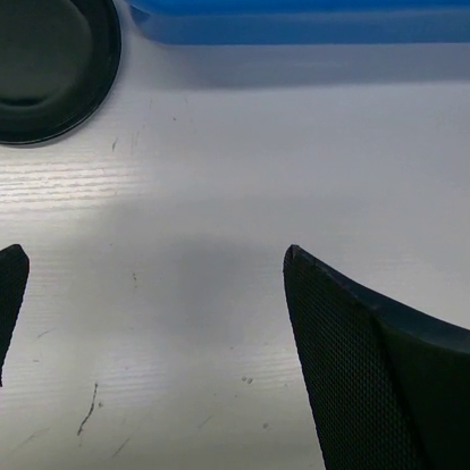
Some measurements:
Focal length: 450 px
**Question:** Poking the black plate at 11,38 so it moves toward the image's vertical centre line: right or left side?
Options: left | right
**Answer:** left

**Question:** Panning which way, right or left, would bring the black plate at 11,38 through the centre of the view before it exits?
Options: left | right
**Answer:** left

